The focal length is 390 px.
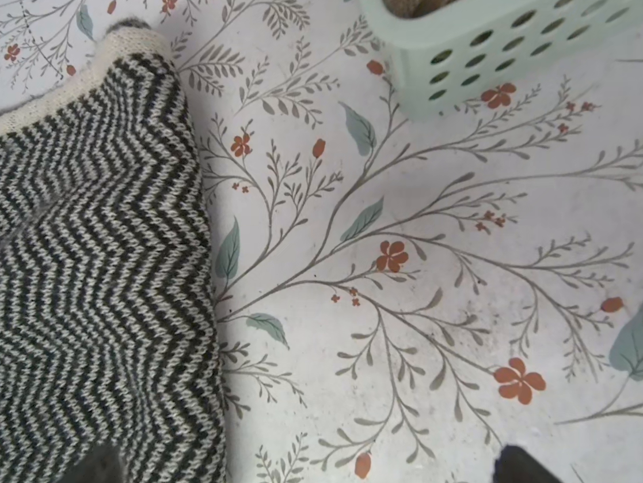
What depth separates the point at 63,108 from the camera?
9.75 inches

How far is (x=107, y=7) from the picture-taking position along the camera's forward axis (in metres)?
0.27

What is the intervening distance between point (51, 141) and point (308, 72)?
17.3cm

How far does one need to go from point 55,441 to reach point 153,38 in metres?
0.22

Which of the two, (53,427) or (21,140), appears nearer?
(53,427)

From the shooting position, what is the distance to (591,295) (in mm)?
171

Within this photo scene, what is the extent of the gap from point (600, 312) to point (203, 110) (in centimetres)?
23.0

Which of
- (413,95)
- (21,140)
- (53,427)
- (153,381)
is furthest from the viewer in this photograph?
(21,140)

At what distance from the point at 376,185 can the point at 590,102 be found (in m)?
0.10

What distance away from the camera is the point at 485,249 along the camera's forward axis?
18.5 centimetres

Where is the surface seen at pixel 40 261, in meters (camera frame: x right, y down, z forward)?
(-0.171, 0.011, 0.229)

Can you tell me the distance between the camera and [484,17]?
118mm

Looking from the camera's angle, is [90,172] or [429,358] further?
[90,172]

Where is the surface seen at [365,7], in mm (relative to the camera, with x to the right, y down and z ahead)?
(14, -71, 127)

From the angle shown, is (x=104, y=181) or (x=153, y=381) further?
(x=104, y=181)

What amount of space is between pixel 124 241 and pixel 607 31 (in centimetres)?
25.4

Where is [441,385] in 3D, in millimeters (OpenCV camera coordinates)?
(56, 63, 180)

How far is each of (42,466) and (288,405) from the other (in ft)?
0.51

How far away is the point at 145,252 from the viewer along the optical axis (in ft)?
0.68

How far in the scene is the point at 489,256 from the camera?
0.605 feet

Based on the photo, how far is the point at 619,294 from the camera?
169 mm

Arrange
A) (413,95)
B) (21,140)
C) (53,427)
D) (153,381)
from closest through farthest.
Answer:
(413,95) → (153,381) → (53,427) → (21,140)

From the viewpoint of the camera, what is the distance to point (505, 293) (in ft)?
0.59
